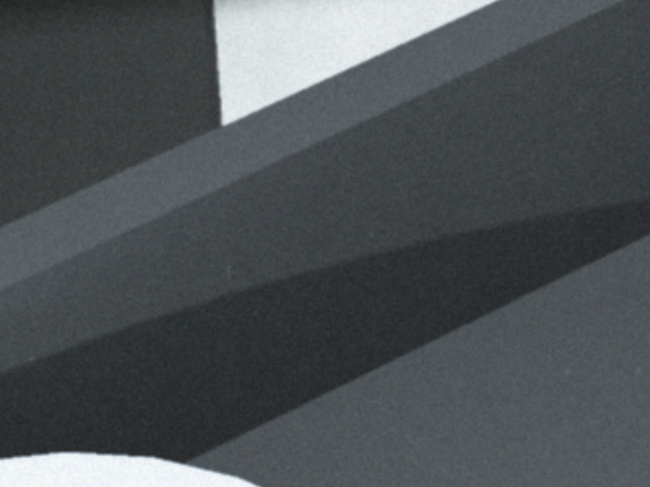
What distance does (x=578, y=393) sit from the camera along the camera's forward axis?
51.0 cm

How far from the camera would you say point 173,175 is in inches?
16.45

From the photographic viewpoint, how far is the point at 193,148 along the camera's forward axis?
1.379 ft

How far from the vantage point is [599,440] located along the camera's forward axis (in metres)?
0.503

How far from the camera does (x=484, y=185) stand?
0.465 meters

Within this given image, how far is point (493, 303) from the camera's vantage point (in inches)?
20.46

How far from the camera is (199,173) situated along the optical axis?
1.369 ft

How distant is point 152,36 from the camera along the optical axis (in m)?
0.569
